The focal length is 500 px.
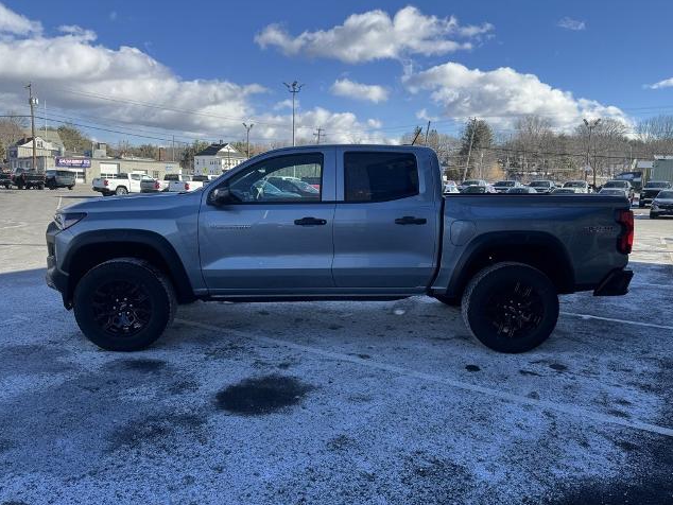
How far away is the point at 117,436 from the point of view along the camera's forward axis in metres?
3.06

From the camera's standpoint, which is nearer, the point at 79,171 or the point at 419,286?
the point at 419,286

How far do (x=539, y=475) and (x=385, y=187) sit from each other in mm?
2628

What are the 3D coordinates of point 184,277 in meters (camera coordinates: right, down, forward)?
(-1.36, 0.22, 4.46)

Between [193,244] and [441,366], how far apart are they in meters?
2.40

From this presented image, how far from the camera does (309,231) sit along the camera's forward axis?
4.39m

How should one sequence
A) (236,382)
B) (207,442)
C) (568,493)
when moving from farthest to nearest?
(236,382), (207,442), (568,493)

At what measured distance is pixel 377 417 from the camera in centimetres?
332

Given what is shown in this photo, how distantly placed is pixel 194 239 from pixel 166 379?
121 centimetres

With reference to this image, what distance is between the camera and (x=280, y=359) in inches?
172

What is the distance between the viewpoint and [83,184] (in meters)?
67.0

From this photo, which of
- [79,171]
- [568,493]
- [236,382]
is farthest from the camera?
[79,171]

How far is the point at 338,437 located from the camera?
3068 mm

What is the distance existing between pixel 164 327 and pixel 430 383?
238 cm

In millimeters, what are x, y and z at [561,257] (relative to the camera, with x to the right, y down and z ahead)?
(2019, 43, 4485)

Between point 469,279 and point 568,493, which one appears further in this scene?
point 469,279

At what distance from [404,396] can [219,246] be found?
80.3 inches

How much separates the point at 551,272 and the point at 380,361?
6.02 feet

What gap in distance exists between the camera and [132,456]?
2.85 metres

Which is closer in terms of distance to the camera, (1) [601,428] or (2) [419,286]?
(1) [601,428]

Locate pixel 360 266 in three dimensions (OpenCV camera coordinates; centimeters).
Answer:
(21, 13, 447)

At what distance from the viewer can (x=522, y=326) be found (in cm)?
455

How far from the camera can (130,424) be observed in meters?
3.20
